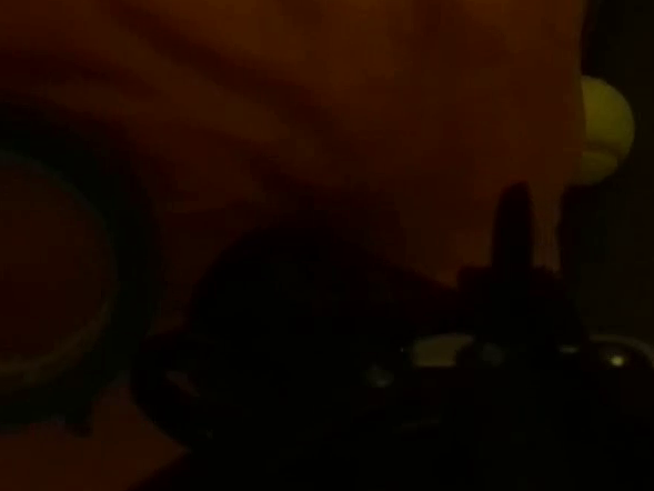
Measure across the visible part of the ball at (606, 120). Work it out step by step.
Actual size ≈ 5.1 cm
Opposite edges: (601, 180), (610, 84)
Apparent size = sqrt((610 - 601)^2 + (180 - 84)^2) = 96 px
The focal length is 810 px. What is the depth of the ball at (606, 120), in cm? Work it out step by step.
Distance from the camera = focal length * actual size / apparent size = 810 * 5.1 / 96 = 43.0 cm
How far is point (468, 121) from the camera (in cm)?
31.6
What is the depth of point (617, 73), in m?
0.437
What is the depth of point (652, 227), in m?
0.445
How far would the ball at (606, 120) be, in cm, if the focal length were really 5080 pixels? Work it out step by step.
Distance from the camera = focal length * actual size / apparent size = 5080 * 5.1 / 96 = 269.9 cm
